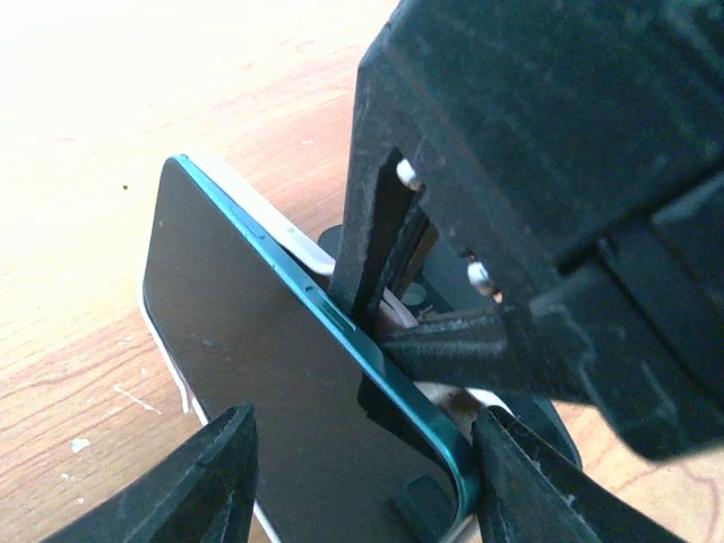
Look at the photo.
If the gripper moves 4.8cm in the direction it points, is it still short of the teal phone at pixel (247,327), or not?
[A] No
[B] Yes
[A] No
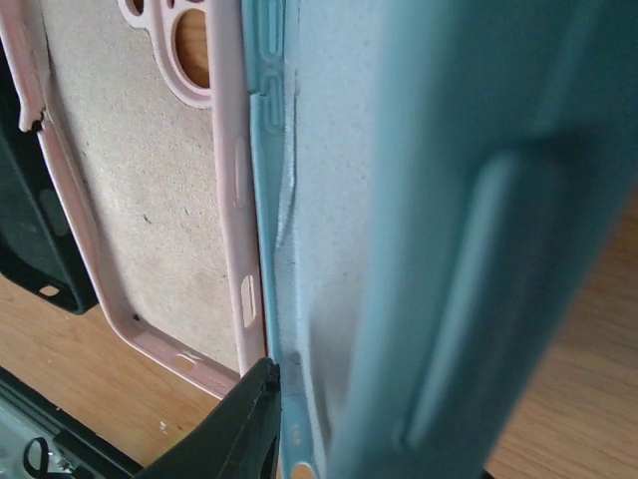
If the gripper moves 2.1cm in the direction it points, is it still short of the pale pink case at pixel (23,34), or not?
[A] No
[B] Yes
[B] Yes
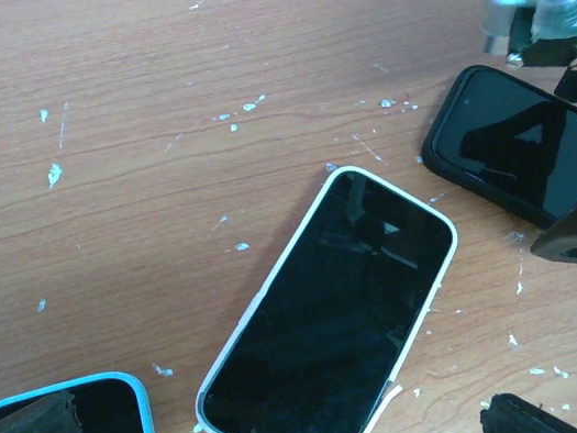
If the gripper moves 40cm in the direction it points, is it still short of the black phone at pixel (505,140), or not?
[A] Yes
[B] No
[B] No
